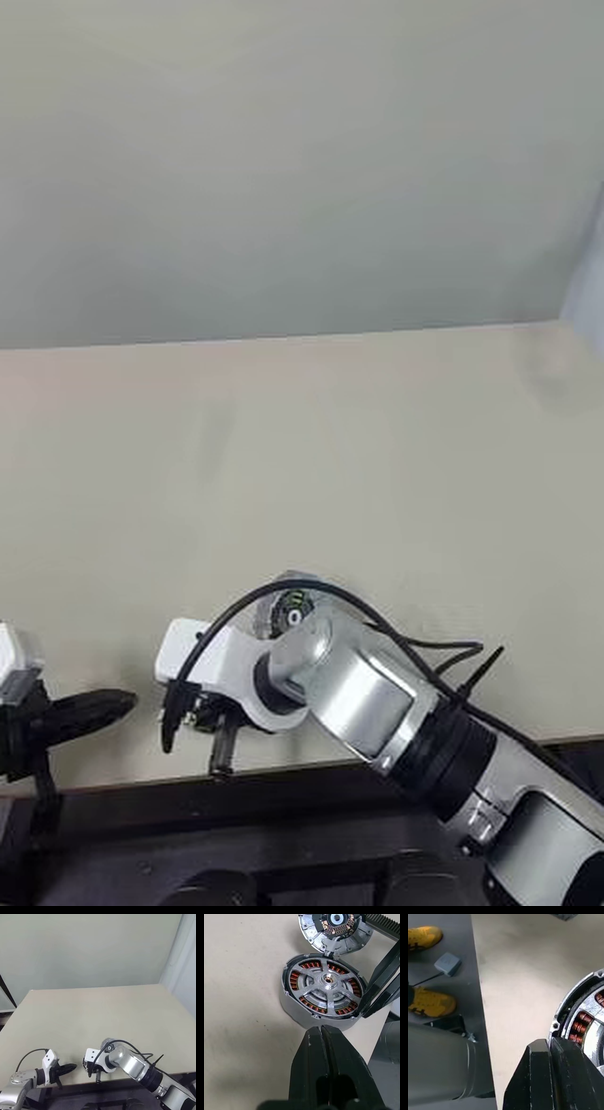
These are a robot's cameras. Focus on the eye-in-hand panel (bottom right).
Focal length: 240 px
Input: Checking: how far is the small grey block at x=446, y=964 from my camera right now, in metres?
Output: 0.837 metres
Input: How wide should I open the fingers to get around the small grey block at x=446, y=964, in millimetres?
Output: 78 millimetres
